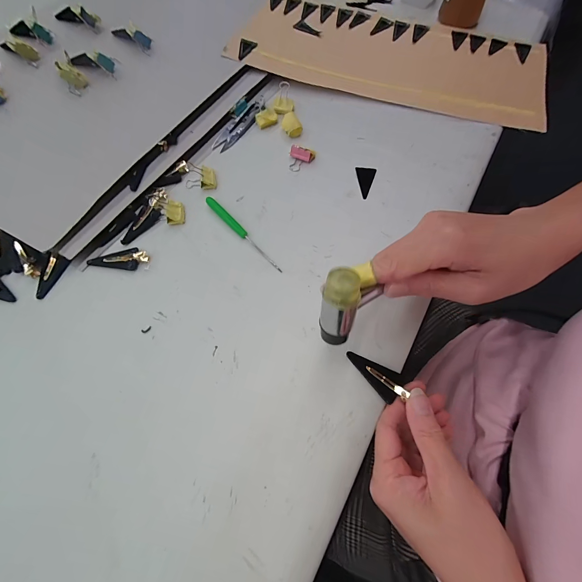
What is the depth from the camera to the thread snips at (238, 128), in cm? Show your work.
Edges: (262, 97), (212, 150)
Physical span across the line of sight ≈ 9.7 cm
Span in the image = sqrt((262 - 212)^2 + (150 - 97)^2) = 73 px
Focal length ≈ 290 px
Distance = focal length * physical span / span in the image = 290 * 9.7 / 73 = 38.5 cm
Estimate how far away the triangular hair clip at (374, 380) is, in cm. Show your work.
Edges: (348, 351), (392, 403)
Physical span across the line of sight ≈ 5.6 cm
Span in the image = sqrt((392 - 348)^2 + (403 - 351)^2) = 68 px
Distance = focal length * physical span / span in the image = 290 * 5.6 / 68 = 23.9 cm
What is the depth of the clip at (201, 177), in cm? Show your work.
Edges: (187, 180), (217, 180)
Physical span across the line of sight ≈ 3.6 cm
Span in the image = 217 - 187 = 30 px
Distance = focal length * physical span / span in the image = 290 * 3.6 / 30 = 34.8 cm
